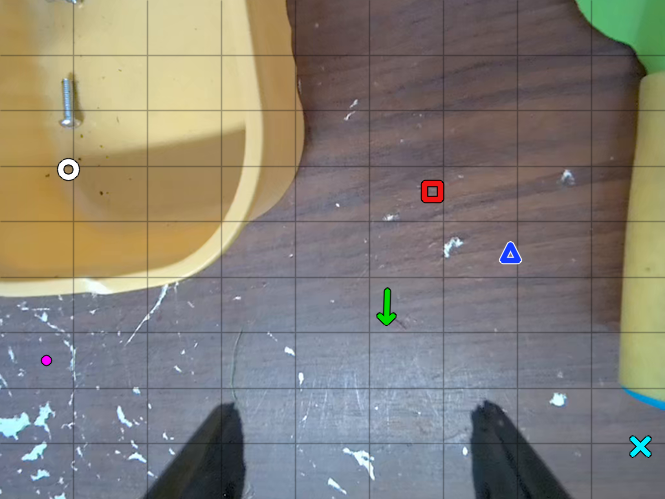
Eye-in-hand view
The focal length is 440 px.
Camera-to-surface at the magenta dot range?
It's about 27.0 cm away.
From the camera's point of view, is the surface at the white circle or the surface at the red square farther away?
The surface at the white circle is the more distant one.
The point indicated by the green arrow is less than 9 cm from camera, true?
no
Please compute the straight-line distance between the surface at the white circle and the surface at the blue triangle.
Approximately 22.3 cm.
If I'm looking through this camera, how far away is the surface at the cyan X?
Roughly 18.1 cm from the viewpoint.
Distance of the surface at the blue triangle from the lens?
Maybe 18.0 cm.
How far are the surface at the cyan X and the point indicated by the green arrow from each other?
roughly 11.0 cm
